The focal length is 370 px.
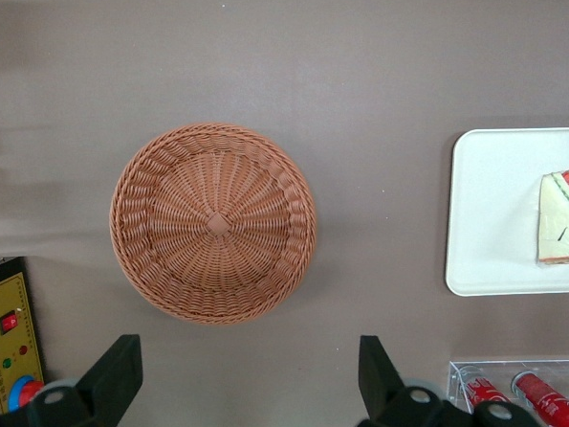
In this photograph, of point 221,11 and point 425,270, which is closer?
point 221,11

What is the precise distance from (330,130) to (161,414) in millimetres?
560

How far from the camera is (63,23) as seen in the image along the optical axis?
20.77 inches

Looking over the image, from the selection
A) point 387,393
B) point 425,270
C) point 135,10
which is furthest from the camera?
point 425,270

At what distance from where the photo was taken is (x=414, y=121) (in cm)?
56.6

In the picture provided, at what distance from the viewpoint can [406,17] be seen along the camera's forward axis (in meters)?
0.541

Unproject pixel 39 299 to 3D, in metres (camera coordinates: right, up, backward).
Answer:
(-0.399, -0.140, -0.594)

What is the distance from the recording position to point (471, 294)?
608 millimetres

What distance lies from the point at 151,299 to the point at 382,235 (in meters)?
0.367

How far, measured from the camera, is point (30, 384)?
55.8 centimetres

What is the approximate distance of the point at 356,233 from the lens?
0.592 meters

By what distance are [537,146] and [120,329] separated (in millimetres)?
728

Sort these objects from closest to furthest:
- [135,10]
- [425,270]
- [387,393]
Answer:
[387,393] < [135,10] < [425,270]

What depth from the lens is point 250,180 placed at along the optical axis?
56.0 centimetres

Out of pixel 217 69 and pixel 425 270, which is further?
pixel 425 270

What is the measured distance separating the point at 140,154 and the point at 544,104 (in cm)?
60.2

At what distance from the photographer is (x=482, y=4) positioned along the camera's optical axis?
1.774ft

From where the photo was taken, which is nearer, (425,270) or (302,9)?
(302,9)

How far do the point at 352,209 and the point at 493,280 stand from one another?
0.880ft

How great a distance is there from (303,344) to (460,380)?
0.892ft

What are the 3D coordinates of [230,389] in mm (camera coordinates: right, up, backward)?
(-93, -304, -632)

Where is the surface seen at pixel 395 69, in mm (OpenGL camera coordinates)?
(164, 212, -552)

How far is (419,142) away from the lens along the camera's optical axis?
57.1cm
